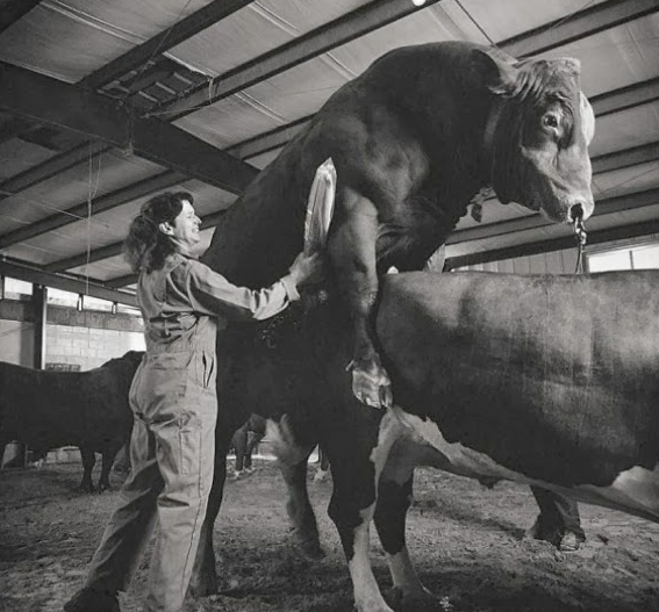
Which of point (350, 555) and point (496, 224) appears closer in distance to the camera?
point (350, 555)

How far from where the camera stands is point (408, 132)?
257cm

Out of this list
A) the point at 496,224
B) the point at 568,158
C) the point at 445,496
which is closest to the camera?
the point at 568,158

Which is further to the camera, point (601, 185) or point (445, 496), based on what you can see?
point (601, 185)

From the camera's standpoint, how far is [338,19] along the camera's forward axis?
4452 millimetres

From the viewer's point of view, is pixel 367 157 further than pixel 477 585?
No

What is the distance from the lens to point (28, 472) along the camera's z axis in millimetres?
9620

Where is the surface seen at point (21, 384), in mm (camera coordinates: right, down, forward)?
(-3582, 919, 7030)

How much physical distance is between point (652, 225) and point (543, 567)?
7.16 metres

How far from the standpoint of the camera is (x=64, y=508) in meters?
6.26

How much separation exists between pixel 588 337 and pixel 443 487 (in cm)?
482

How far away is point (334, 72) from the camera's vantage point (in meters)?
5.14

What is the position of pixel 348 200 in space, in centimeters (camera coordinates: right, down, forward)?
(8, -44, 251)

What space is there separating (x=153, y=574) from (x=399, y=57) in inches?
92.4

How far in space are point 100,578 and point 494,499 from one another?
412 centimetres

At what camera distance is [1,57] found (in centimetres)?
491

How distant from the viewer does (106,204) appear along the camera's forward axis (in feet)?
26.1

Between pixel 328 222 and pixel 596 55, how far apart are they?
12.0 feet

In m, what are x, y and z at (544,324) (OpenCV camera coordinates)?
(0.77, 0.07, 2.17)

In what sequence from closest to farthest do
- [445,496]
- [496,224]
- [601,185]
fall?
[445,496]
[601,185]
[496,224]

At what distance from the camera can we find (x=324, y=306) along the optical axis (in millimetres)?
2768

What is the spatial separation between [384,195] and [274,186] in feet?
2.37

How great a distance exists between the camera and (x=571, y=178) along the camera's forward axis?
7.49ft
